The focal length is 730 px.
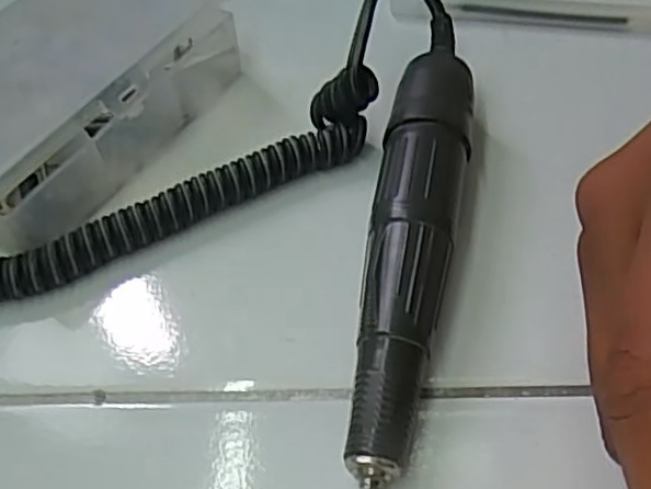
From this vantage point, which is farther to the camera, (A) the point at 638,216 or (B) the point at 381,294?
(B) the point at 381,294

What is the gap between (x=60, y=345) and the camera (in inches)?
8.88

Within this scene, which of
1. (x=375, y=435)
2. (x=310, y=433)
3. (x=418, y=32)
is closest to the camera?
(x=375, y=435)

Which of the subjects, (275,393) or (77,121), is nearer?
(275,393)

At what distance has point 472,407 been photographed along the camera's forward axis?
0.204 metres

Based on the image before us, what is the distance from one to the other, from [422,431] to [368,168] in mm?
101

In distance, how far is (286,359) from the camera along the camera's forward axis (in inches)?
8.60

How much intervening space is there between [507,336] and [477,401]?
0.081 ft

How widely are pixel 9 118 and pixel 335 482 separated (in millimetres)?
150

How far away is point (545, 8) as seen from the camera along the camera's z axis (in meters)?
0.302

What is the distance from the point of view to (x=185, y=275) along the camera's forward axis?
238mm

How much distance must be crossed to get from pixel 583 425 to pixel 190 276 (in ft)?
0.420

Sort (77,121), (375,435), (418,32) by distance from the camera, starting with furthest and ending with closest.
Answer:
(418,32)
(77,121)
(375,435)

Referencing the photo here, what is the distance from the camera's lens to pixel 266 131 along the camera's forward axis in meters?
0.283

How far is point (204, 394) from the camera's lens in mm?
213

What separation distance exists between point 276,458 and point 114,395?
0.173 feet

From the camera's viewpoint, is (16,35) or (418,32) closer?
(16,35)

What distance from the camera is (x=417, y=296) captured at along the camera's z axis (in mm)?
202

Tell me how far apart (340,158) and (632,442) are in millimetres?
165

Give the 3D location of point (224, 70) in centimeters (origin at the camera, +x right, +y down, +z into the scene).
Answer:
(-3.9, -6.8, 29.3)

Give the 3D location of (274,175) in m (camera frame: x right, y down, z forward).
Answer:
(-0.017, -0.023, 0.254)

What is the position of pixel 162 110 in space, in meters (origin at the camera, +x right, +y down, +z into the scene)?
(-0.059, -0.049, 0.273)

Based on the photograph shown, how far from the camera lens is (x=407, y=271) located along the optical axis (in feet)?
0.674
